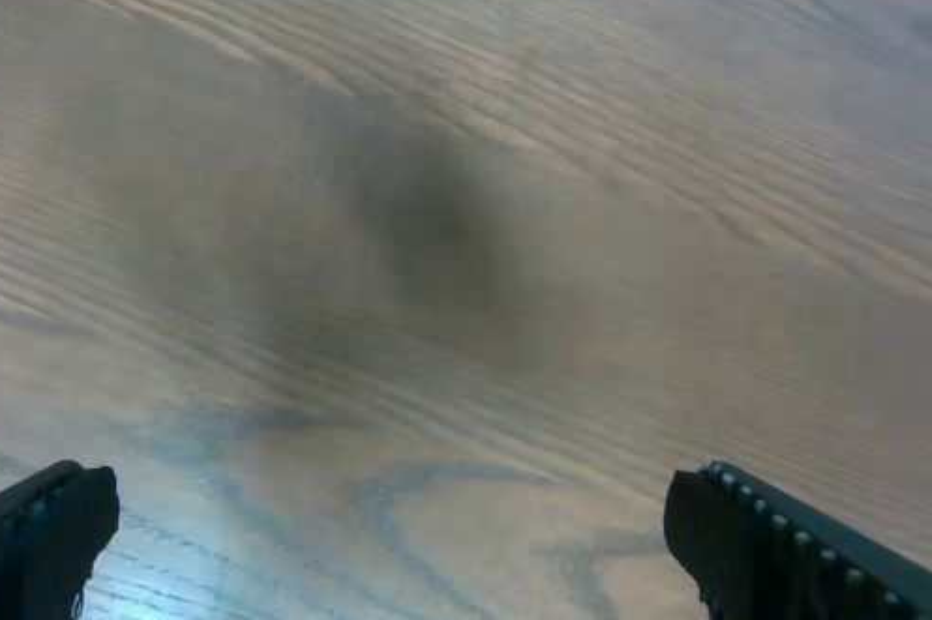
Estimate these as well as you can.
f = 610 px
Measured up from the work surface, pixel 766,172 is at 0 mm.
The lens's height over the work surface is 314 mm.
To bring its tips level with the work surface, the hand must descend 214 mm.
